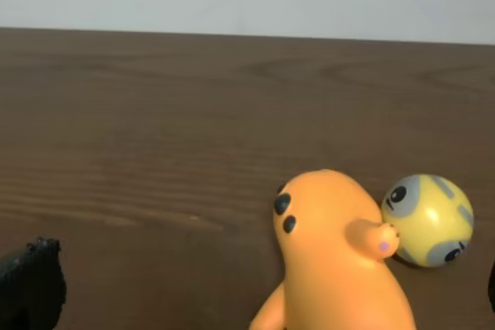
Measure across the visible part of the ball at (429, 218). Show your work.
Physical size ≈ 5.6 cm
Endpoints: (414, 175), (445, 264)
Size in the image = sqrt((445 - 414)^2 + (264 - 175)^2) = 94 px
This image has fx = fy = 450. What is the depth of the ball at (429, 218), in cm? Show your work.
Depth = focal length * physical size / size in the image = 450 * 5.6 / 94 = 26.8 cm
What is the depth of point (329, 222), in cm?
24.5
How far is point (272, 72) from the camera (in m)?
0.53
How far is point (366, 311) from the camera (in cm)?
20.2
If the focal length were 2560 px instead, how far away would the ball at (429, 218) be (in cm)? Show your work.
Depth = focal length * physical size / size in the image = 2560 * 5.6 / 94 = 152.5 cm
